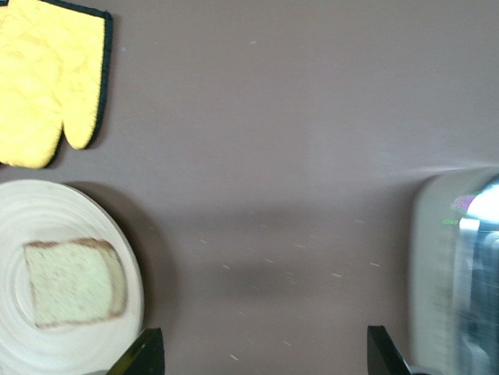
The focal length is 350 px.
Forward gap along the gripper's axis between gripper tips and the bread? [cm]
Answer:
28.7 cm
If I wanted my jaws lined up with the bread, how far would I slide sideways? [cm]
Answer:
26.6 cm to the left
